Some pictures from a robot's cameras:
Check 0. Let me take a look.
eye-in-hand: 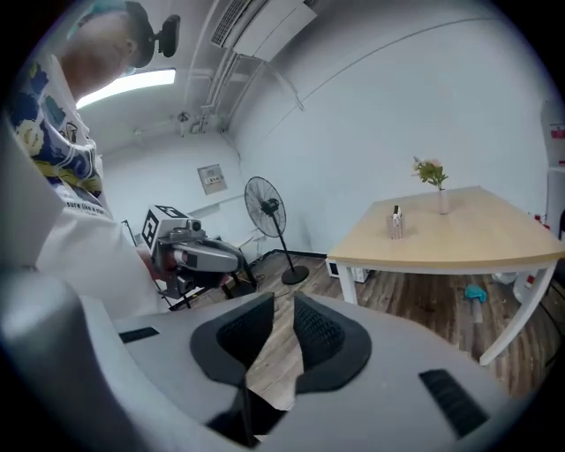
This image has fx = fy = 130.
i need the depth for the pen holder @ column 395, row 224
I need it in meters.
0.45
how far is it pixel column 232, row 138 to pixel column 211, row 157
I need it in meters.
0.68
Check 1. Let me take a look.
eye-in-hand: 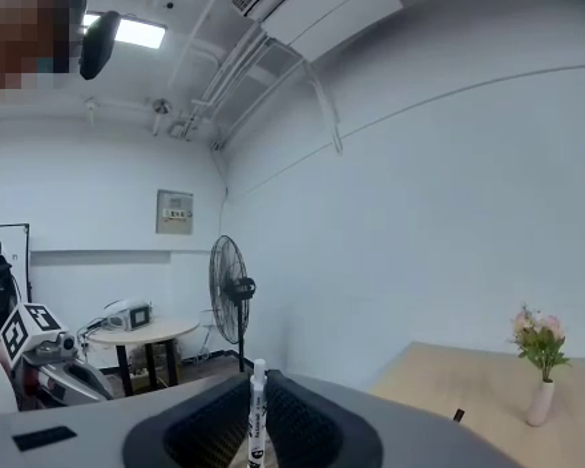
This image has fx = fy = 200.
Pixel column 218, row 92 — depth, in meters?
1.89
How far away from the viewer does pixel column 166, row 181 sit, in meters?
2.20
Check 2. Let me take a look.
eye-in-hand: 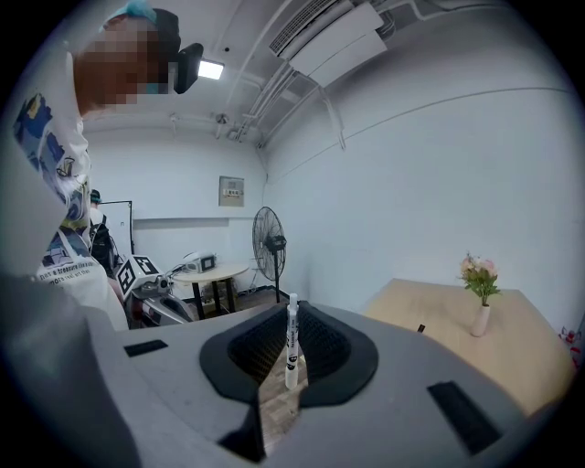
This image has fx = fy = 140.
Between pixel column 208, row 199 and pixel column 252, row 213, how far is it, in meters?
0.84
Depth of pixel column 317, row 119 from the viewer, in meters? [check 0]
1.24
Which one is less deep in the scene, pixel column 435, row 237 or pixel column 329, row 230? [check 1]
pixel column 435, row 237
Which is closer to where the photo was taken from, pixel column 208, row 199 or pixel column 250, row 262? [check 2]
pixel column 208, row 199
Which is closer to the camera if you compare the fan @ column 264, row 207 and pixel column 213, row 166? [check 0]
fan @ column 264, row 207
